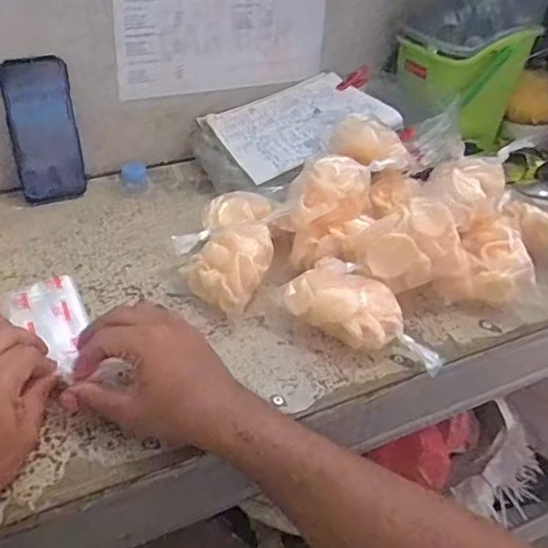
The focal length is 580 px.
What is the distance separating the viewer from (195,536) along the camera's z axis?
754 millimetres

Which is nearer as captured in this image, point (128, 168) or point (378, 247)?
point (378, 247)

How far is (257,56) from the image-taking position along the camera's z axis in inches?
29.54

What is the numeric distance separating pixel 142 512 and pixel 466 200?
409 millimetres

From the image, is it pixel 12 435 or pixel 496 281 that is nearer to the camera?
pixel 12 435

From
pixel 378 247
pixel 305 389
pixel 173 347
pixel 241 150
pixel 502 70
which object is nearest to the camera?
pixel 173 347

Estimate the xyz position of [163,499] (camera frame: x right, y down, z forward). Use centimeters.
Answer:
(-9.8, 19.7, 51.7)

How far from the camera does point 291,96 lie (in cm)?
77.5

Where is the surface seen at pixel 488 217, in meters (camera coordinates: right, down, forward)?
(0.201, -0.055, 0.569)

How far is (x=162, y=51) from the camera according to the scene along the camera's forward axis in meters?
0.679

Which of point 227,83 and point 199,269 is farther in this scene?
point 227,83

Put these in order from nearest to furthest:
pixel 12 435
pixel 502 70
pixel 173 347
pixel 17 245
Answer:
pixel 12 435
pixel 173 347
pixel 17 245
pixel 502 70

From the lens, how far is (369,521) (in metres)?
0.370

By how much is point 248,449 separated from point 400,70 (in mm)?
593

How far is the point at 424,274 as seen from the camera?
540mm

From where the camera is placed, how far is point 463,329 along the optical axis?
548mm

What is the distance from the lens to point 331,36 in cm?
83.6

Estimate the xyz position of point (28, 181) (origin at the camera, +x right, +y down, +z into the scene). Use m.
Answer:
(-0.283, -0.107, 0.633)

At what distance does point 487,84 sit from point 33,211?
1.952 ft

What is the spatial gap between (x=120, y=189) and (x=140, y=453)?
1.227 ft

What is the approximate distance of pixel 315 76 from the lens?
79.7 cm

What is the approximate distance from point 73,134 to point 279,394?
0.393 metres

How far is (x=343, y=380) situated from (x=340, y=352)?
31 millimetres
